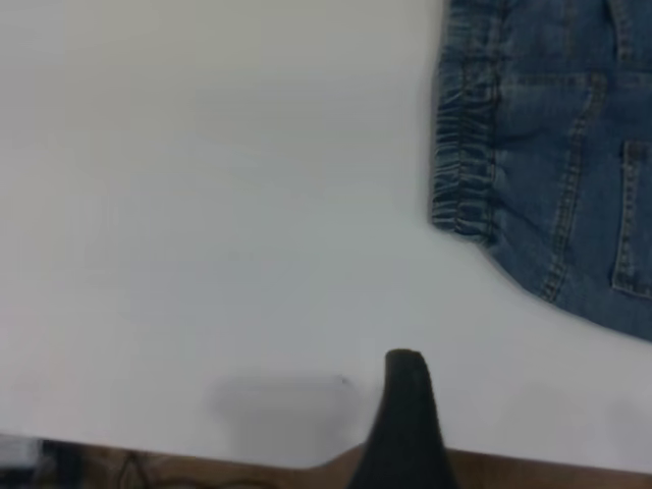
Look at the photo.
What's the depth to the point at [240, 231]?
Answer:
About 18.1 inches
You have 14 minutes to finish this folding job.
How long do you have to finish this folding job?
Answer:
14 minutes
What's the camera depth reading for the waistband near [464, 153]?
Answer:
About 17.9 inches
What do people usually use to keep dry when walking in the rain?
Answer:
An umbrella or raincoat
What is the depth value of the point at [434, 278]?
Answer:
About 17.9 inches
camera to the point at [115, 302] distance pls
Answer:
About 18.0 inches
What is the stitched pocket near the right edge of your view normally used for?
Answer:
Holding small items
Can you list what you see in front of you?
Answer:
I see a blue denim garment with a gathered elastic waistband on a white surface, and a dark gripper finger.
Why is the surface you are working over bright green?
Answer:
The surface isn't green; it is white.
